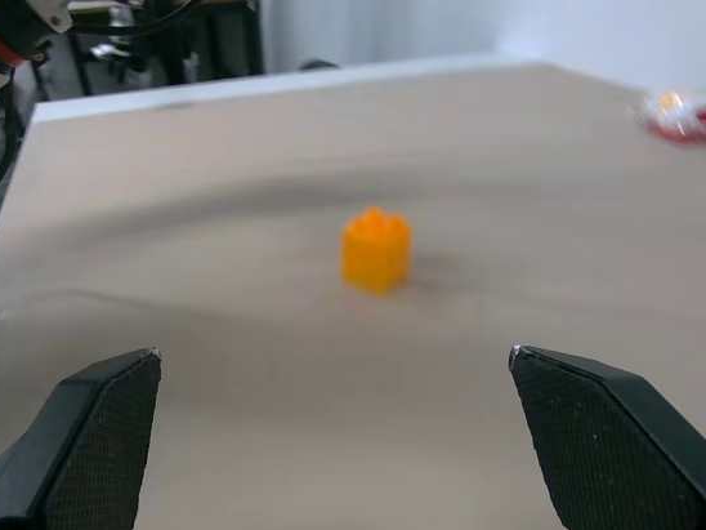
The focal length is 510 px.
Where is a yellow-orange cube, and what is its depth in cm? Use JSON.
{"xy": [375, 237], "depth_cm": 29.6}
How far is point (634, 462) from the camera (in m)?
0.068
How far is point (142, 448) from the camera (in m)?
0.090
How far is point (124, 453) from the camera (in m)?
0.080
